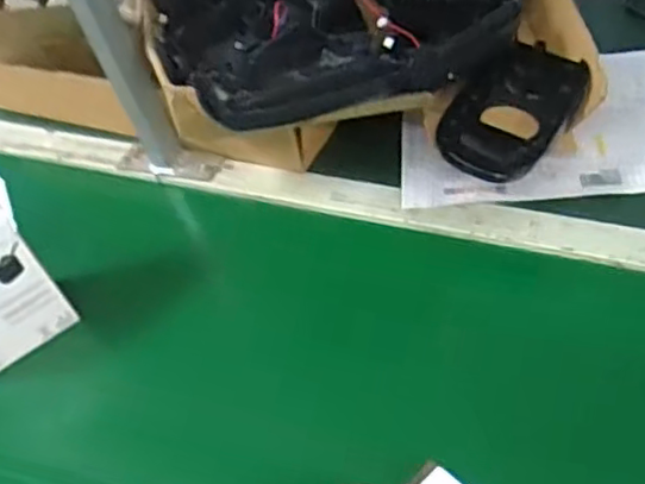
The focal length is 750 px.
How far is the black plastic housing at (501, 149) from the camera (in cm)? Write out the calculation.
Edge pixels: (562, 57), (458, 169)
Actual size ≈ 13.4 cm
Size in pixels = √((562 − 458)² + (169 − 57)²) = 153 px
Distance = focal length × actual size / size in pixels = 750 × 13.4 / 153 = 65.7 cm
